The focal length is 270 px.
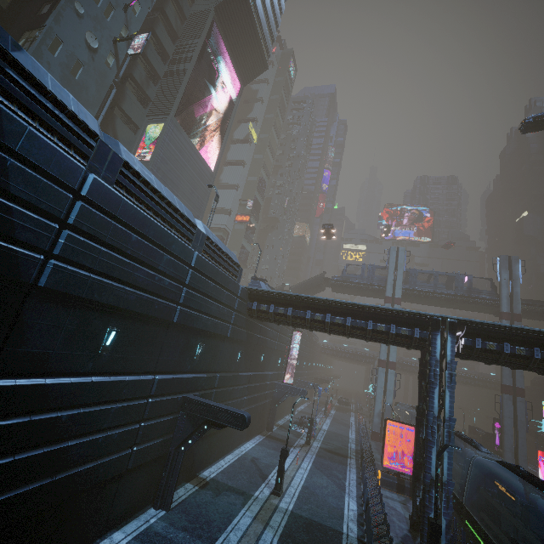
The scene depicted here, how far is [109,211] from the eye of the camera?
348 inches

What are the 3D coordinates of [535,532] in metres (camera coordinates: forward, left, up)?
(10.37, -10.06, -9.93)

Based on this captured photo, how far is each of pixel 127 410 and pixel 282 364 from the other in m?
24.6

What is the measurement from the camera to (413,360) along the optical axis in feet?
237

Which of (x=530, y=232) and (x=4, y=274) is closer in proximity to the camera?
(x=4, y=274)

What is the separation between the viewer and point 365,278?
1689 inches

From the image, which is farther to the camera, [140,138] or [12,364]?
[140,138]

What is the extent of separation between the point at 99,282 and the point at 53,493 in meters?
6.42

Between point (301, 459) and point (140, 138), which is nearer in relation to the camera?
point (301, 459)

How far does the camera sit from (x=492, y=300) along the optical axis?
1469 inches

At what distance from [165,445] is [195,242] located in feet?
32.7

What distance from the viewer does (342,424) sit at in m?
40.7

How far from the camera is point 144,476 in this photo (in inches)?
482

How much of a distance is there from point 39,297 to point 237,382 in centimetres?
1543

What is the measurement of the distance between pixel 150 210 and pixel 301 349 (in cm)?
3592

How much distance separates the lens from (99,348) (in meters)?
9.30

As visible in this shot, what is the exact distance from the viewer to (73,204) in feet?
26.0

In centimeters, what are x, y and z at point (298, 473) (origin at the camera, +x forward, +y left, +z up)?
(2002, -197, -1486)

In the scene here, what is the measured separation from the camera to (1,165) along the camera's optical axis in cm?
618

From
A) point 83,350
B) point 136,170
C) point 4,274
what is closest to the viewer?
point 4,274

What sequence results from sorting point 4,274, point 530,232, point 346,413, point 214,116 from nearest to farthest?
1. point 4,274
2. point 214,116
3. point 346,413
4. point 530,232

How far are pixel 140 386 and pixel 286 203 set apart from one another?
230ft

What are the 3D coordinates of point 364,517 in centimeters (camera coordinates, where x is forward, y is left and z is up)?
(1595, -541, -1438)
